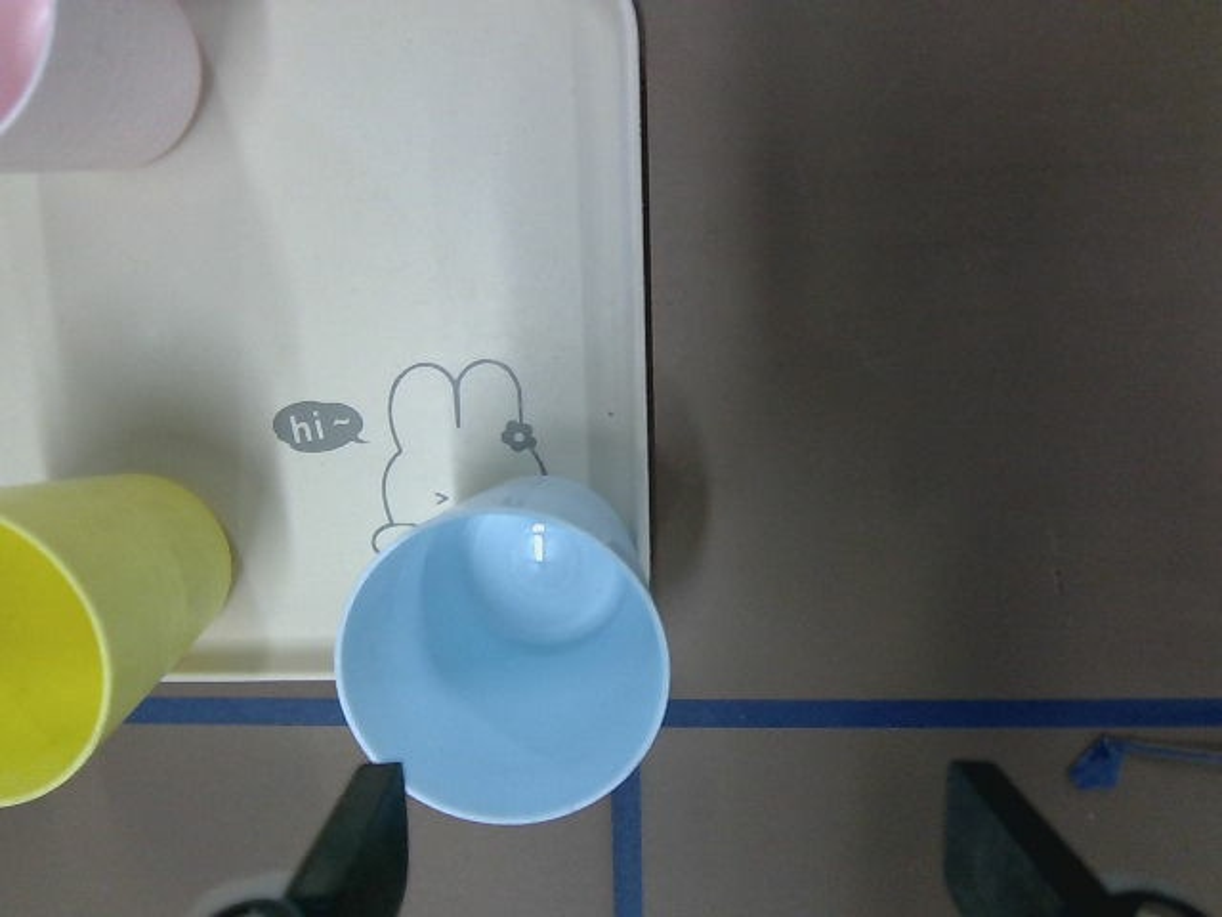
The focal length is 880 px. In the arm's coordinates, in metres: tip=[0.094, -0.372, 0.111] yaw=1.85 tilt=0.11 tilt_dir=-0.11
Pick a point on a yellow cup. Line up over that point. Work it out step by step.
Yellow cup: at (77, 633)
Where the gripper would land: (677, 674)
Offset right in the picture ≈ -0.180 m
Offset up in the picture ≈ -0.014 m (measured in the arm's xy plane; from this camera angle, the point appears above the landing spot)
Picture right, in the arm's axes = (cos(yaw), sin(yaw)) = (cos(1.85), sin(1.85)) = (-0.276, 0.961)
Picture up, in the arm's axes = (-sin(yaw), cos(yaw)) = (-0.961, -0.276)
Move = offset right * picture right + offset up * picture up = -0.180 * (-0.276, 0.961) + (-0.014) * (-0.961, -0.276) = (0.063, -0.169) m
Target = tip + move = (0.094, -0.372) + (0.063, -0.169) = (0.157, -0.541) m
Length of the move = sqrt(0.063^2 + (-0.169)^2) = 0.180 m
Lined up before the move (within 0.02 m)? 0.180 >= 0.02, so no
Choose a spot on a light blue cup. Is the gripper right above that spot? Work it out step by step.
Light blue cup: at (501, 652)
Where the gripper would land: (677, 674)
Offset right in the picture ≈ -0.051 m
Offset up in the picture ≈ -0.020 m (measured in the arm's xy plane; from this camera angle, the point appears above the landing spot)
Picture right, in the arm's axes = (cos(yaw), sin(yaw)) = (cos(1.85), sin(1.85)) = (-0.276, 0.961)
Picture up, in the arm's axes = (-sin(yaw), cos(yaw)) = (-0.961, -0.276)
Move = offset right * picture right + offset up * picture up = -0.051 * (-0.276, 0.961) + (-0.020) * (-0.961, -0.276) = (0.033, -0.043) m
Target = tip + move = (0.094, -0.372) + (0.033, -0.043) = (0.127, -0.415) m
Length of the move = sqrt(0.033^2 + (-0.043)^2) = 0.054 m
Lined up (within 0.02 m)? 0.054 >= 0.02, so no
